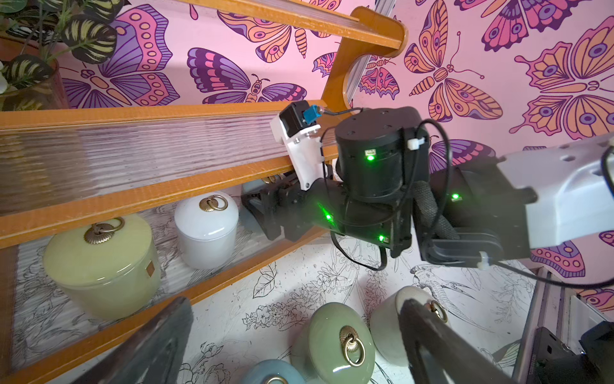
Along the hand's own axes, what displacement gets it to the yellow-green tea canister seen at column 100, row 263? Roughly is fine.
7 inches to the left; 2 inches down; 3 inches forward
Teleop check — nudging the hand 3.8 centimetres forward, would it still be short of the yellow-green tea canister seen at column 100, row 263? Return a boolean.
true
